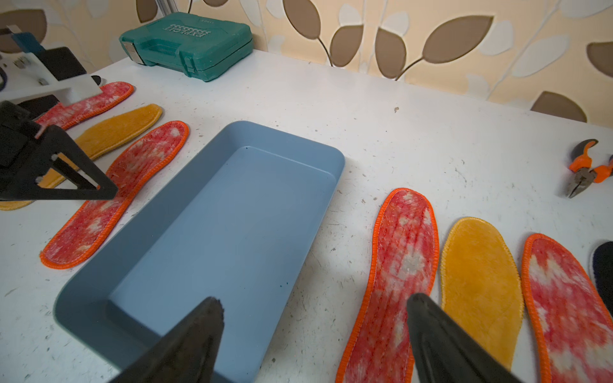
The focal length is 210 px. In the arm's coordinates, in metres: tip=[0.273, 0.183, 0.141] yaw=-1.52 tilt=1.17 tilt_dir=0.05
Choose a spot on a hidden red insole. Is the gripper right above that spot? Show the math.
Hidden red insole: pixel (84, 233)
Spot straight below the gripper: (312, 348)
Offset right in the picture ≈ -0.277 m
Offset up in the picture ≈ 0.102 m
Picture right, in the arm's axes = (cos(yaw), sin(yaw)) = (cos(-1.52), sin(-1.52)) = (0.051, -0.999)
Picture up, in the arm's axes = (-sin(yaw), cos(yaw)) = (0.999, 0.051)
Move = offset right × picture right + offset up × picture up = -0.277 × (0.051, -0.999) + 0.102 × (0.999, 0.051) = (0.088, 0.282) m
Target = tip + move = (0.273, 0.183) + (0.088, 0.282) = (0.361, 0.465) m
Length of the move = √(0.088² + 0.282²) = 0.295 m
Lined up (within 0.02 m)? 0.295 ≥ 0.02, so no
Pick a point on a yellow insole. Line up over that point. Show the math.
Yellow insole: pixel (480, 277)
Spot straight below the gripper: (312, 348)
Offset right in the picture ≈ 0.178 m
Offset up in the picture ≈ 0.060 m
Picture right, in the arm's axes = (cos(yaw), sin(yaw)) = (cos(-1.52), sin(-1.52)) = (0.051, -0.999)
Picture up, in the arm's axes = (-sin(yaw), cos(yaw)) = (0.999, 0.051)
Move = offset right × picture right + offset up × picture up = 0.178 × (0.051, -0.999) + 0.060 × (0.999, 0.051) = (0.069, -0.175) m
Target = tip + move = (0.273, 0.183) + (0.069, -0.175) = (0.342, 0.008) m
Length of the move = √(0.069² + (-0.175)²) = 0.188 m
Lined up already (within 0.02 m)? 0.188 ≥ 0.02, so no
